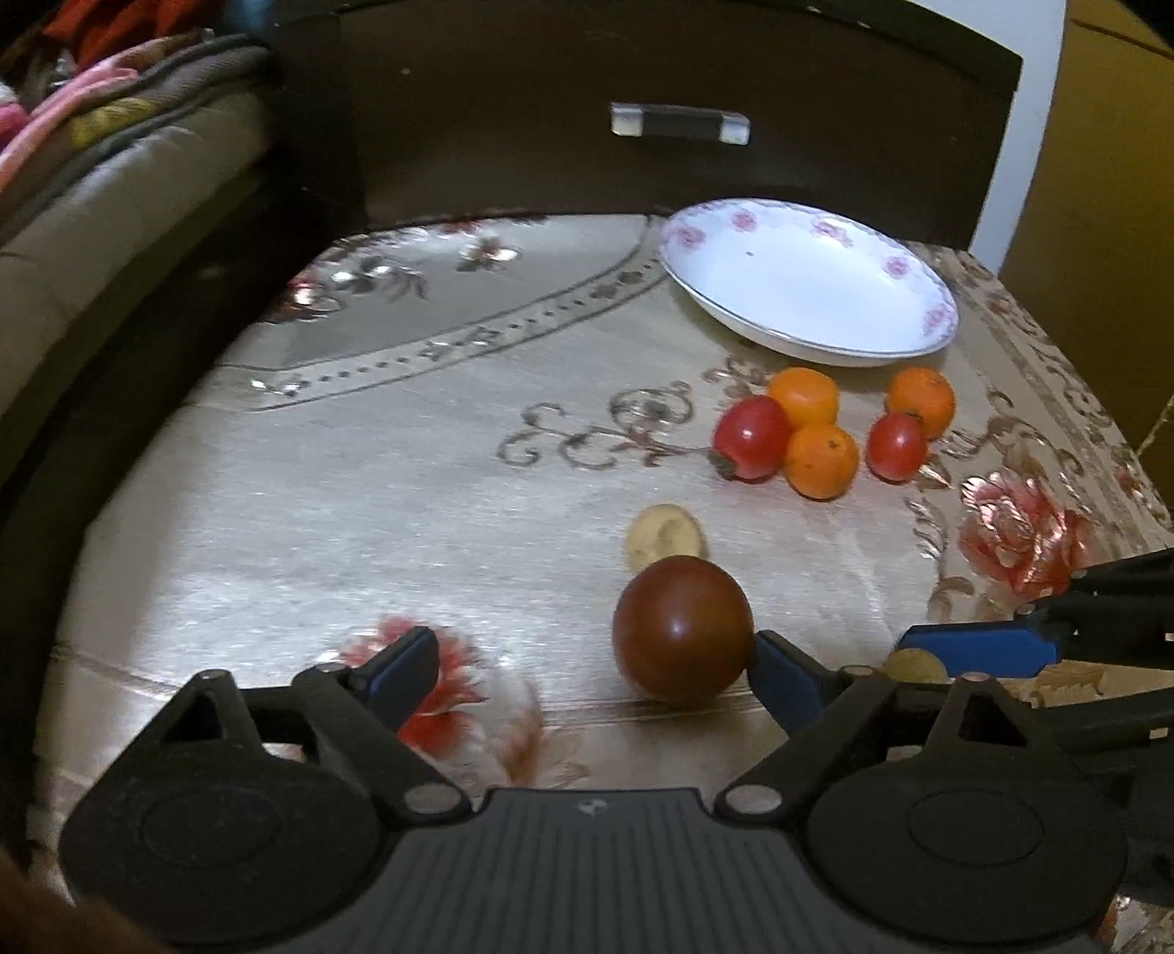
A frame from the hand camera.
> Turn this picture through a half turn: is the white flowered plate at [800, 279] then on the right or left of it?
Left.
> If the robot turned its wrist camera as little as possible so that the white flowered plate at [800, 279] just slipped out of view, would it turn left or right?
Left.
